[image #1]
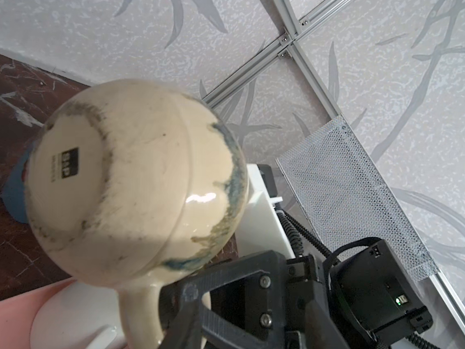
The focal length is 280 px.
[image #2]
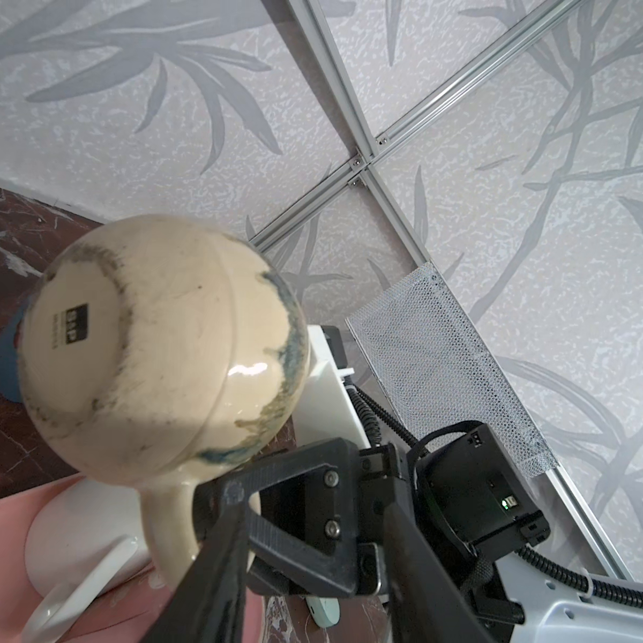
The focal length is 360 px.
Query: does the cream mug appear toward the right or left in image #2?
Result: left
